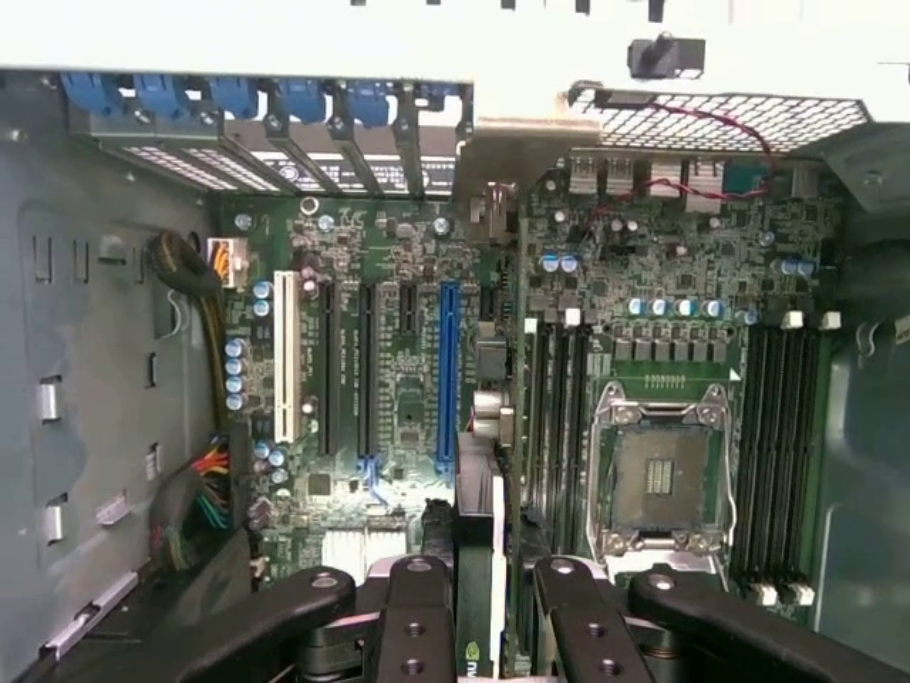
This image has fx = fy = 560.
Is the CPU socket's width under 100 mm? yes
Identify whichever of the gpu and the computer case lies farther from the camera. the computer case
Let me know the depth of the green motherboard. 295 mm
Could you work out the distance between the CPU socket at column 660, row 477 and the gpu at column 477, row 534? 207 mm
